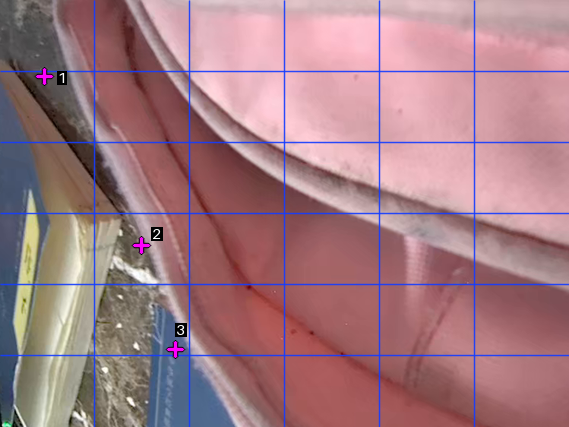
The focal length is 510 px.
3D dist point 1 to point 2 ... 11cm
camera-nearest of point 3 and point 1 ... point 3
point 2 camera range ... 25cm
